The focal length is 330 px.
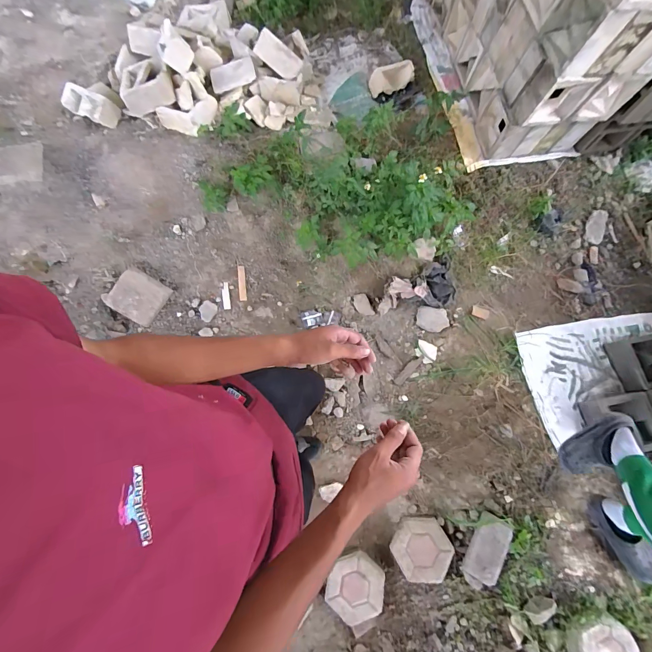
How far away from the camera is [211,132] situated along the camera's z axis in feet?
4.838

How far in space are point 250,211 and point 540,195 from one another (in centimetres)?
132.6

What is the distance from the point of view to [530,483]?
1.240 m

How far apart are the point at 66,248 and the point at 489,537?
1994mm

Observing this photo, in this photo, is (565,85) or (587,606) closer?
(587,606)

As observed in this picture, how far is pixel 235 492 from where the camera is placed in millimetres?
317

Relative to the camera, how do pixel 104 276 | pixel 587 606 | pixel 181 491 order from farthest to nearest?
1. pixel 104 276
2. pixel 587 606
3. pixel 181 491

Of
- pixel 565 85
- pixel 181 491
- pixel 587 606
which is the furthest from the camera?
pixel 565 85

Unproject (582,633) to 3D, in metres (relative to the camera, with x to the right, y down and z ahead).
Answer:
(0.802, 0.958, 1.044)

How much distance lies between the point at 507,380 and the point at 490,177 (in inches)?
36.51

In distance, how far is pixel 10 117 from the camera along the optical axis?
4.721ft

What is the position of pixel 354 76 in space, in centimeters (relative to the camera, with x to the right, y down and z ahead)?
(14.3, -124.3, 166.4)

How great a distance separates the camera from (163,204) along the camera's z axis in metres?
1.455

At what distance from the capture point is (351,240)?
1.335 m

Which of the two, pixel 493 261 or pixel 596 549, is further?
pixel 493 261

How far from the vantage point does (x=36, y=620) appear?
0.147 meters

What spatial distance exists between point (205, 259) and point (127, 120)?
696 millimetres

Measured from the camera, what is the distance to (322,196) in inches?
55.35

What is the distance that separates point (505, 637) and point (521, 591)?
0.516 ft

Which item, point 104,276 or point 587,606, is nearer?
point 587,606

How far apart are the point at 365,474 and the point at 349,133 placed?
1.436 metres

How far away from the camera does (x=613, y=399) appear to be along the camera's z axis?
4.235 feet

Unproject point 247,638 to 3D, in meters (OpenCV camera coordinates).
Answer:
(-0.079, 0.314, 0.337)
